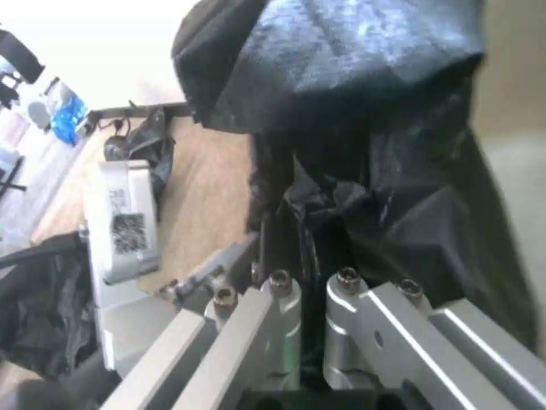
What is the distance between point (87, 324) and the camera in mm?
759

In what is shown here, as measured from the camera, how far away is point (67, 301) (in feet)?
2.532

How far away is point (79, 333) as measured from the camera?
75.0cm
